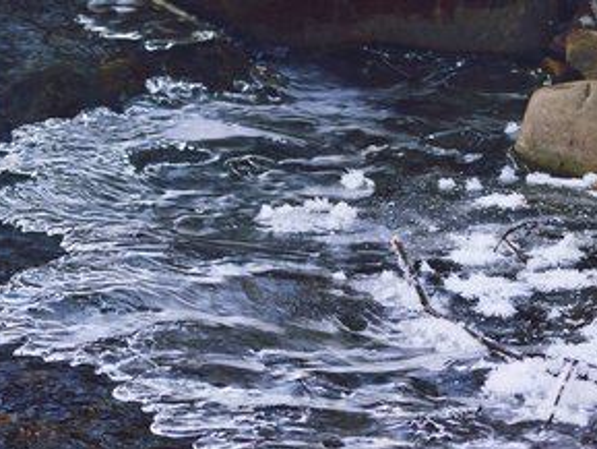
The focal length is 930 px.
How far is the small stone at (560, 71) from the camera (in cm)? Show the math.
Edge pixels: (545, 56), (566, 81)
Real span: about 34.0 cm
Apparent span = sqrt((566 - 545)^2 + (81 - 56)^2) = 33 px
Distance from the camera = focal length * real span / apparent span = 930 * 34.0 / 33 = 958.2 cm
